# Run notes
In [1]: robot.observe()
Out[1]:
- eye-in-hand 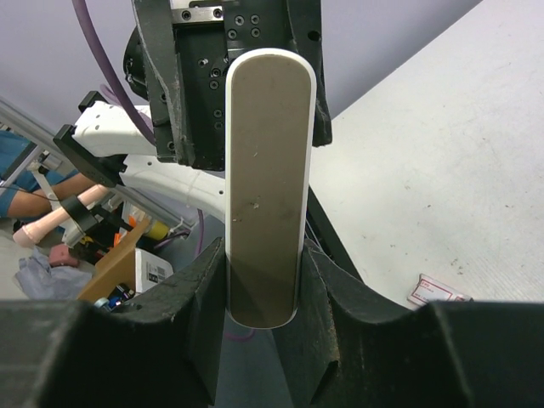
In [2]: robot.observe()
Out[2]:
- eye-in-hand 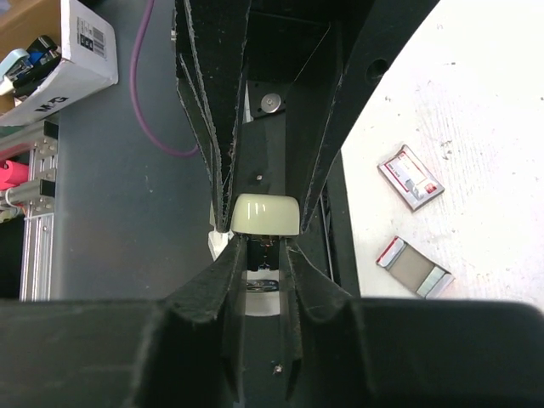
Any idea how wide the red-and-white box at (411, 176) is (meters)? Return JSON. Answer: {"value_m": 0.039}
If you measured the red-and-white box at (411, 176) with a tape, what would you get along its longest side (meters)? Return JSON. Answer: {"value_m": 0.063}
